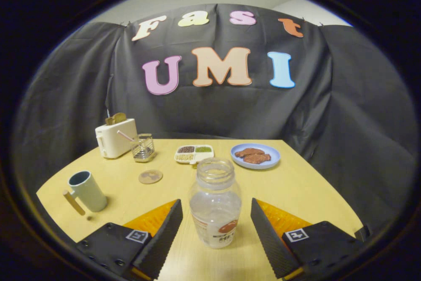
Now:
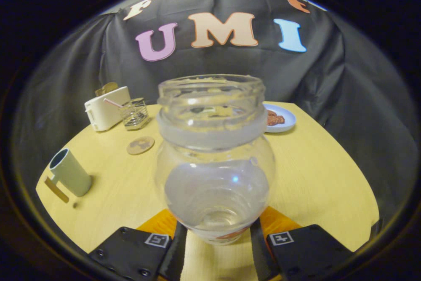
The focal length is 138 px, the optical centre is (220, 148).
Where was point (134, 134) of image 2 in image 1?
[143, 166]
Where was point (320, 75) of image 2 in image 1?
[306, 108]
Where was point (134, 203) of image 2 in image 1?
hidden
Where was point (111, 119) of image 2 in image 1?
[121, 149]
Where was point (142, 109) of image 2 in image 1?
[149, 143]
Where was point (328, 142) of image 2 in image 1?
[308, 173]
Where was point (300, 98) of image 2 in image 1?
[288, 134]
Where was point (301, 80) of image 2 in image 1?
[289, 116]
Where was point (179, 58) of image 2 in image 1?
[181, 95]
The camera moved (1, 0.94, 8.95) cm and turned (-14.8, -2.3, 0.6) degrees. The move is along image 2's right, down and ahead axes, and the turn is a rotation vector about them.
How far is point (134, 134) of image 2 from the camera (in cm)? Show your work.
Match in image 1: (143, 166)
Lens distortion: too large to triangulate
Estimated depth ≈ 39.3 cm
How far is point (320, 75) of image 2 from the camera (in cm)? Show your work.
Match in image 1: (306, 108)
Lens distortion: too large to triangulate
Estimated depth ≈ 49.9 cm
